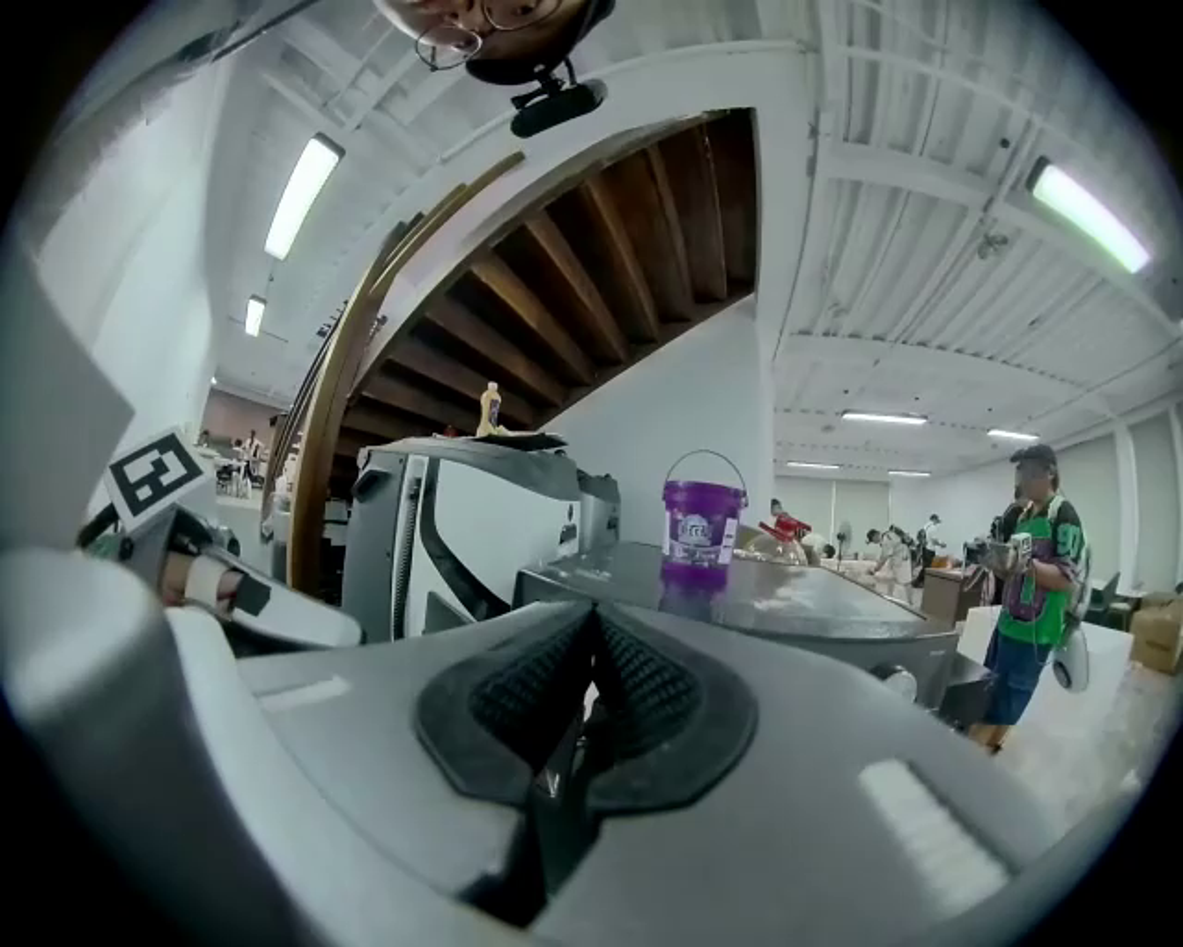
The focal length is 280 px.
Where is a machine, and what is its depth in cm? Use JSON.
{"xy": [446, 524], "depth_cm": 59.5}
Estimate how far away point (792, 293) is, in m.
1.381
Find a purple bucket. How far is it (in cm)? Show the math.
Pixel: (699, 511)
Endpoints: (667, 516), (739, 518)
Size in pixels = √((739 - 667)² + (518 - 516)²) = 72 px
Actual size ≈ 13.4 cm
Distance from the camera = focal length × actual size / size in pixels = 280 × 13.4 / 72 = 52.1 cm
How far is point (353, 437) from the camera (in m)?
1.386
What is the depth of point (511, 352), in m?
1.457
